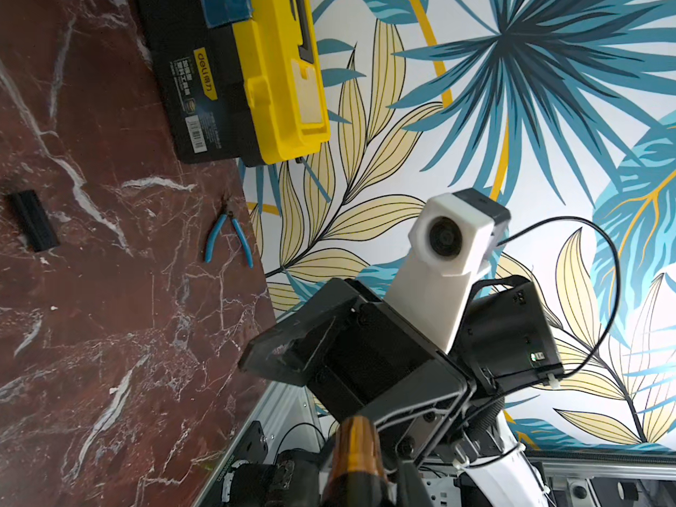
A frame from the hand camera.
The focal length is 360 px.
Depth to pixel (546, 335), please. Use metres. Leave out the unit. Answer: 0.232
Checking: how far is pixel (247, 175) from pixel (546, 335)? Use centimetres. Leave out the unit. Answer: 62.0
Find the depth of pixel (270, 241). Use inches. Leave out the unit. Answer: 30.1
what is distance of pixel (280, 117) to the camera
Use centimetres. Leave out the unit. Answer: 45.7
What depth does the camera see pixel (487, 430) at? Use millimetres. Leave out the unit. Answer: 296
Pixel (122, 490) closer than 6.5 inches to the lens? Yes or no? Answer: No.
